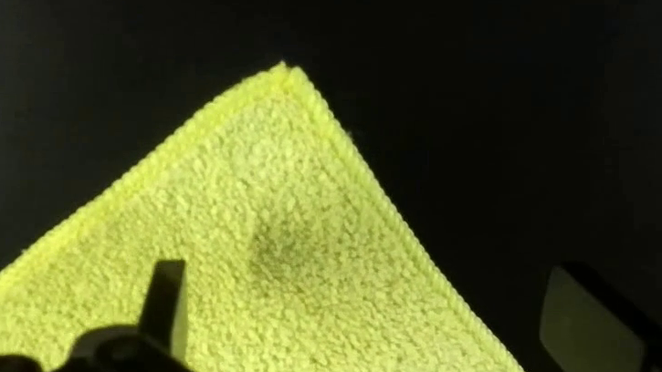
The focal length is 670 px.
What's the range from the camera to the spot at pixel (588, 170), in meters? approximately 0.201 meters
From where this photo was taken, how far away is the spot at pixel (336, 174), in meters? approximately 0.189 meters
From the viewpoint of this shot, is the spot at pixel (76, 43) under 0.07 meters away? no
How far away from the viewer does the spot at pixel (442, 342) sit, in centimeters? approximately 21.0 centimeters
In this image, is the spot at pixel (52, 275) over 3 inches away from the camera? yes
